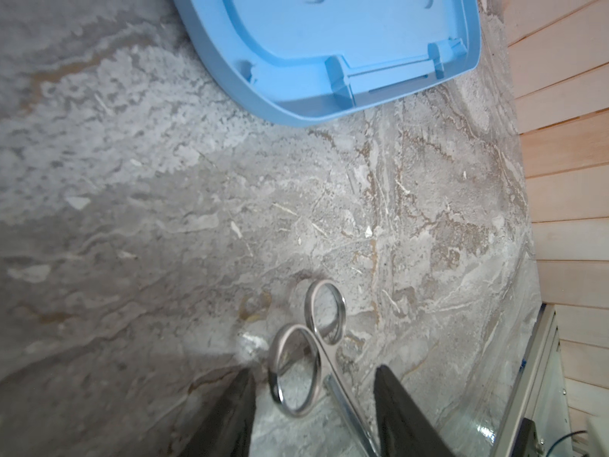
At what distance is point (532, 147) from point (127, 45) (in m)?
0.508

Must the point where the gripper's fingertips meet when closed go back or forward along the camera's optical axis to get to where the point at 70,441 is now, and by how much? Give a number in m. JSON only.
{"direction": "back", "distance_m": 0.024}

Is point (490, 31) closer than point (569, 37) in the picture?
Yes

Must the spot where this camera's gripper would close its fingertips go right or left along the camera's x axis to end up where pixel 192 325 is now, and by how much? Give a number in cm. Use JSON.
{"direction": "left", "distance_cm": 4.1}

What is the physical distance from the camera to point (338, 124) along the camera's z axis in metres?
0.133

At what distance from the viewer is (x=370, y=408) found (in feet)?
0.453

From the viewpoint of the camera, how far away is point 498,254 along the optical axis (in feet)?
0.883

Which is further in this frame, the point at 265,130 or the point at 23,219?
the point at 265,130

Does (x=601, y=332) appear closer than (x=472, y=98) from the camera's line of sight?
No

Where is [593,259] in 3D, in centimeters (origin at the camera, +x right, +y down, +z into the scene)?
(44.2, 4.5, 37.3)

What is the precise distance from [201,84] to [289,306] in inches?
3.40

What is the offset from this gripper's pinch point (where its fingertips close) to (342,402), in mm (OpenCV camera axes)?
(17, 28, 33)

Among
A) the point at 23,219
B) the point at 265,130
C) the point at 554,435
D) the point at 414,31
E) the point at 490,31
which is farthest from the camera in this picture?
the point at 554,435

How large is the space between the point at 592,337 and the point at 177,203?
0.636m

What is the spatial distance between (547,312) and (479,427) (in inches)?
12.56

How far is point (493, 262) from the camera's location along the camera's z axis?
26.1 cm

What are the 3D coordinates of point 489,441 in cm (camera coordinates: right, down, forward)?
(18.1, 19.3, 23.6)

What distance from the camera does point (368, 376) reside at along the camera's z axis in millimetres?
138

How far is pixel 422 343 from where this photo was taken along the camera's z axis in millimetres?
172

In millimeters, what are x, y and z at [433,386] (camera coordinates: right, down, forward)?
(93, 106, 178)

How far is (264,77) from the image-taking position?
10.6cm

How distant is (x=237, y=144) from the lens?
100 mm

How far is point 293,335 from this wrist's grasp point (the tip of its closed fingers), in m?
0.022

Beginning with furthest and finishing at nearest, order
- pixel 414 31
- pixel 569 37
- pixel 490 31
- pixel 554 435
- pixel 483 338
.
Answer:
pixel 554 435 → pixel 569 37 → pixel 490 31 → pixel 483 338 → pixel 414 31

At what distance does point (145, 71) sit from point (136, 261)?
0.183 feet

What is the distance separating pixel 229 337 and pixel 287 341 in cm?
2.6

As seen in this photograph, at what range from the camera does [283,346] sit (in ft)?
0.352
